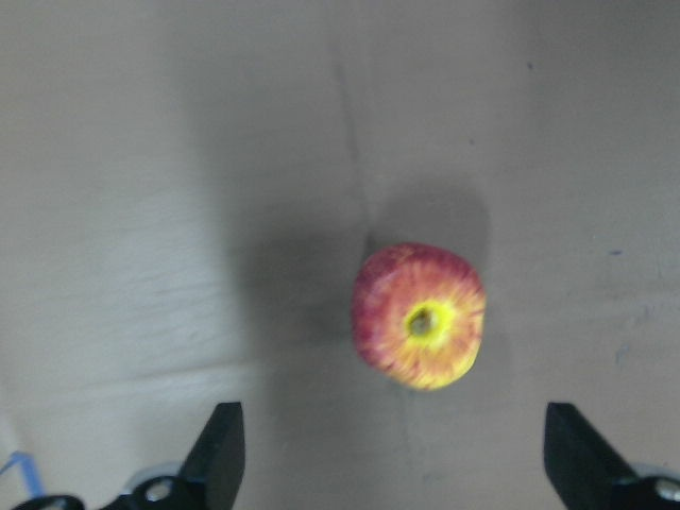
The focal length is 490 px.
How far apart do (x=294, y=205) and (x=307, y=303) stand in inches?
2.44

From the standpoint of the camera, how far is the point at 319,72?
0.934 feet

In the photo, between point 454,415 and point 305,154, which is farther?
point 454,415

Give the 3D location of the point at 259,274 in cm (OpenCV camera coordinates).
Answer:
(-5.3, 1.3, 30.6)

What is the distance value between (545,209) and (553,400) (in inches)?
5.02

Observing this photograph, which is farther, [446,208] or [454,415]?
[454,415]

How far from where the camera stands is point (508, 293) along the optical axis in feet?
1.025

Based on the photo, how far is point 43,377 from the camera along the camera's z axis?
317 millimetres

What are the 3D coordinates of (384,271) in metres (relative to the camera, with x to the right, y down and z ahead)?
(0.021, 0.009, 0.260)

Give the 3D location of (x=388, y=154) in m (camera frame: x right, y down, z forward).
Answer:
(0.026, -0.060, 0.295)

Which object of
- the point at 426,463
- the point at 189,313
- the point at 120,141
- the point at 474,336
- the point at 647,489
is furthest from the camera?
the point at 426,463

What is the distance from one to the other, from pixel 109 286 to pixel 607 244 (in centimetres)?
31.2

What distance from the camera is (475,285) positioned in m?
0.251

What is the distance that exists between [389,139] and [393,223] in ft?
0.166

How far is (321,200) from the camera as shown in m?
0.298

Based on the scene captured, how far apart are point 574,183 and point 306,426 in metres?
0.230

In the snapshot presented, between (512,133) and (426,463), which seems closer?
(512,133)

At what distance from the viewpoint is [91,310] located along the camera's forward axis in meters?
0.309

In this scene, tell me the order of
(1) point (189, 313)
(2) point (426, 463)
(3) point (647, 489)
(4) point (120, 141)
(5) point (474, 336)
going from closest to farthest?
(3) point (647, 489) < (5) point (474, 336) < (4) point (120, 141) < (1) point (189, 313) < (2) point (426, 463)

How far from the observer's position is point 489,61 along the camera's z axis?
28.6 centimetres

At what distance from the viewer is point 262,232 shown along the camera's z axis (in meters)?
0.301

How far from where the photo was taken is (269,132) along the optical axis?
0.953 feet

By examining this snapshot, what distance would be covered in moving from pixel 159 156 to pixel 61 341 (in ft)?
0.445
